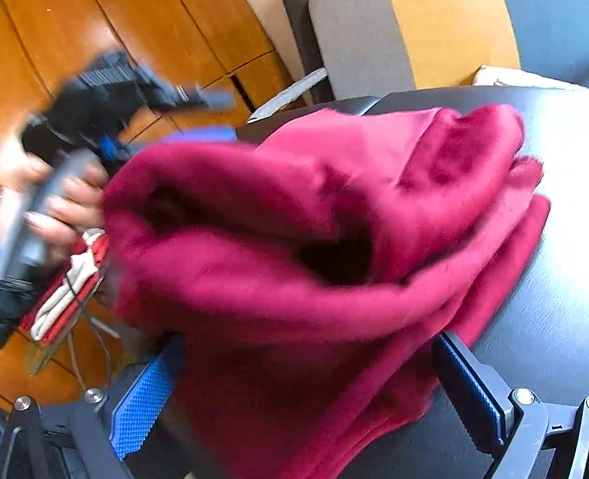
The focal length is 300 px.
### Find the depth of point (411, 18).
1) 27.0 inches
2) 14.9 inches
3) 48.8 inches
1)

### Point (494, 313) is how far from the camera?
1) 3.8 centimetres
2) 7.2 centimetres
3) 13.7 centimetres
3)

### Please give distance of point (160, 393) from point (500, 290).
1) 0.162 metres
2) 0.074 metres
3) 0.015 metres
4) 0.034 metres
1)

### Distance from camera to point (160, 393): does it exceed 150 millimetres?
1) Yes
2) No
2)

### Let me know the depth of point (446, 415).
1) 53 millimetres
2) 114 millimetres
2)

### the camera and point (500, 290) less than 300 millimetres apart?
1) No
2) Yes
2)

